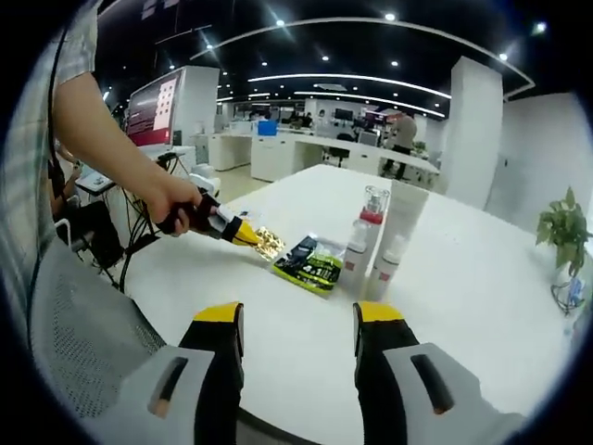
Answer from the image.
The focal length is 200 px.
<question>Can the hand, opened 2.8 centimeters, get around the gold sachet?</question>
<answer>no</answer>
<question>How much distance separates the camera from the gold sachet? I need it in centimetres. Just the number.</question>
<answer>36.3</answer>
